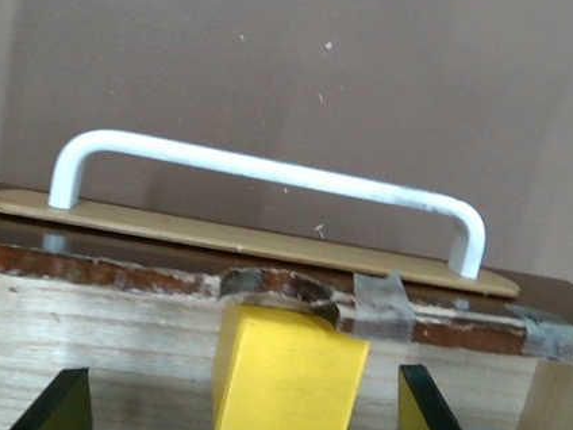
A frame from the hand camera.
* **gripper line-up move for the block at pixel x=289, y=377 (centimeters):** 1.5 to the right, 1.2 down
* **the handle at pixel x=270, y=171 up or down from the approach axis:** up
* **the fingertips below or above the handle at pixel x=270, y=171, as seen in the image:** below
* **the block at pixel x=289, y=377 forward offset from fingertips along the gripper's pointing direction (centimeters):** 2.2
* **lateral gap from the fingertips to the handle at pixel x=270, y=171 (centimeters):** 0.8 to the right
